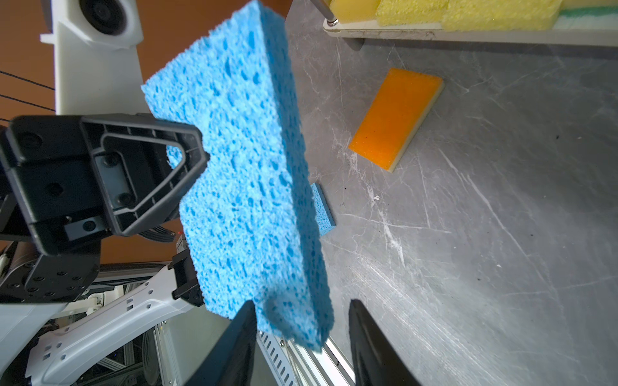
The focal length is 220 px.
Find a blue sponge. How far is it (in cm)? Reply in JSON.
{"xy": [226, 89], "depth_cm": 7.9}
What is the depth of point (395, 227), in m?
0.276
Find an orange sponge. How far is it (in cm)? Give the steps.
Pixel: (408, 93)
Edge pixels: (373, 101), (418, 127)
Span in the image = √((418 - 373)² + (127 - 101)²) = 52 px
Real span ≈ 6.9 cm
Depth = focal length × real span / span in the image = 220 × 6.9 / 52 = 29.2 cm
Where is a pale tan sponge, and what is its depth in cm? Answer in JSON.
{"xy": [471, 15], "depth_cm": 18.2}
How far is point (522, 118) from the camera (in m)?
0.210
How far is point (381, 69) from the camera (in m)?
0.324
